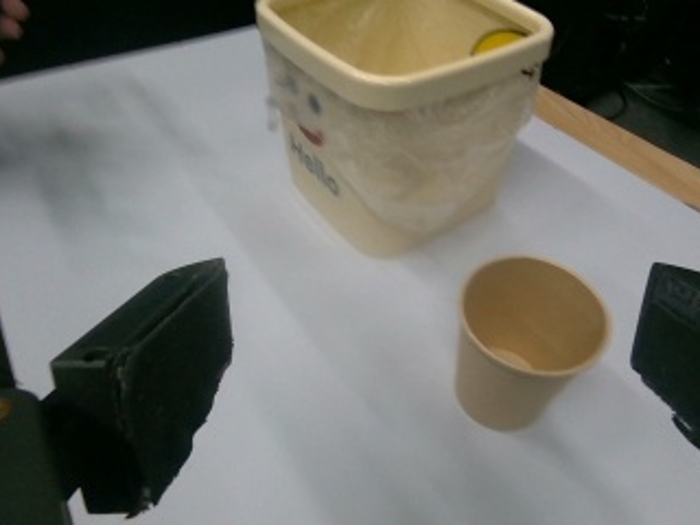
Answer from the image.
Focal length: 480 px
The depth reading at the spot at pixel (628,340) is 30.7cm.
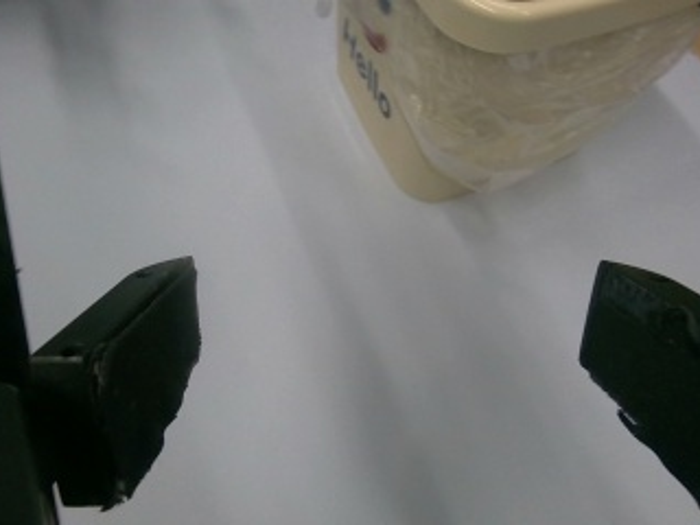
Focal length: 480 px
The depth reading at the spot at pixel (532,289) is 28.6cm.
